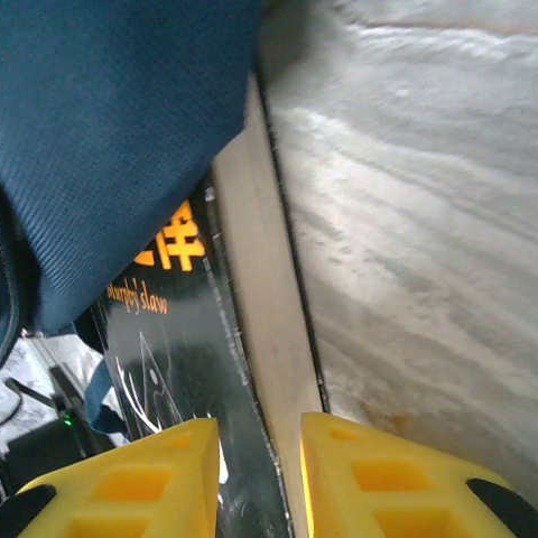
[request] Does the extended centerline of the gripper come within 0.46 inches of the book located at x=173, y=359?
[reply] no
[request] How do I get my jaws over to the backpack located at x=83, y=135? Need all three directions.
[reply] left 1.2 inches, up 2.4 inches, forward 0.4 inches
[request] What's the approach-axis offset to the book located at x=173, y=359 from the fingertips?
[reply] ~1.5 inches
